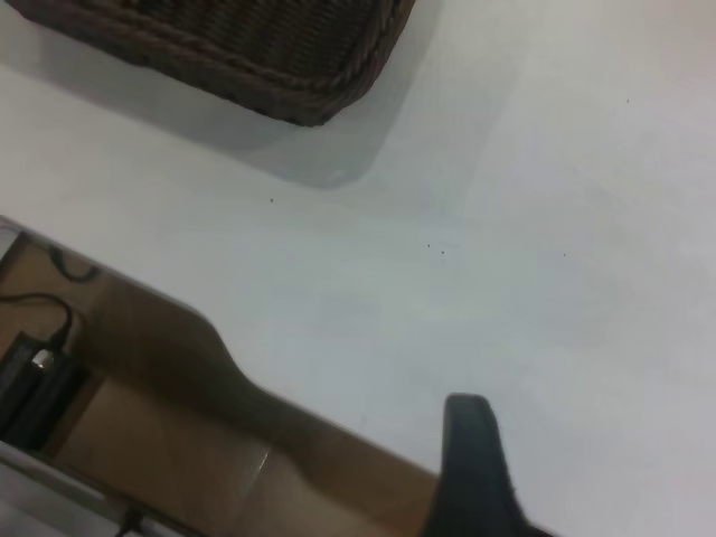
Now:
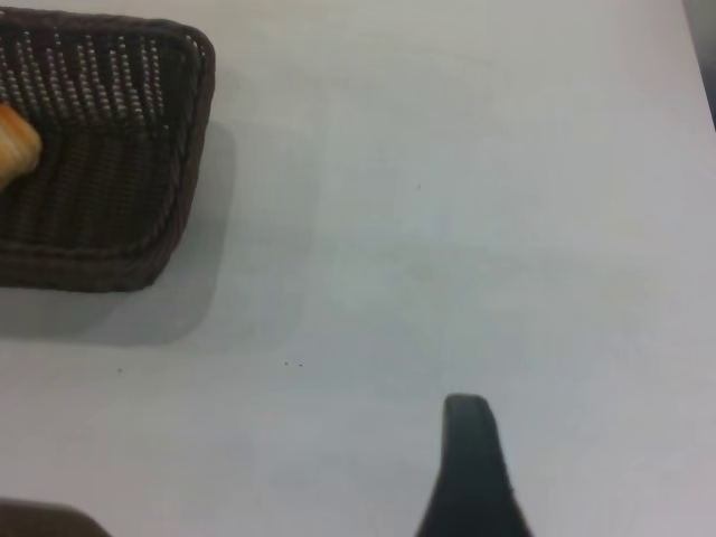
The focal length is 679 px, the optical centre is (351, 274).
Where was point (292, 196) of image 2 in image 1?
[489, 72]
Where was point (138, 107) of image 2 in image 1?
out of view
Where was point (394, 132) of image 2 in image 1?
[623, 30]
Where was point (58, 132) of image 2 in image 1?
out of view
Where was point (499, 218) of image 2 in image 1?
[708, 162]
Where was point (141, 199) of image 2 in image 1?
[336, 32]
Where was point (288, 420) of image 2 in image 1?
[415, 300]
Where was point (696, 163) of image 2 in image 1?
out of view
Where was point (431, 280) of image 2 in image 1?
[608, 207]
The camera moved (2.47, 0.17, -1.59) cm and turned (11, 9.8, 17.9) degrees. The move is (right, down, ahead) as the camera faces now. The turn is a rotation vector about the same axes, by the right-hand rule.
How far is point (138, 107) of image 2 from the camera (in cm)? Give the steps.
In image 1: out of view, so can't triangulate
Depth by eye ≈ 51.2 cm
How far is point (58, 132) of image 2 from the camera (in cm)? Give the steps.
In image 1: out of view, so can't triangulate
Depth by eye ≈ 52.9 cm
